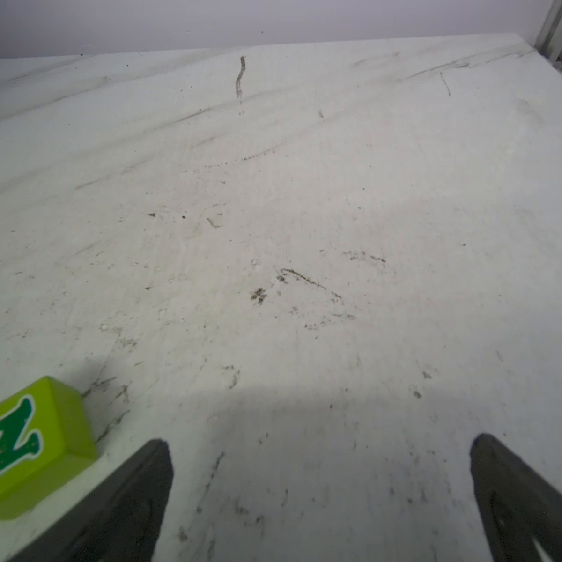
To grab the green cube at [26, 446], do I steer left or right?
Options: left | right
left
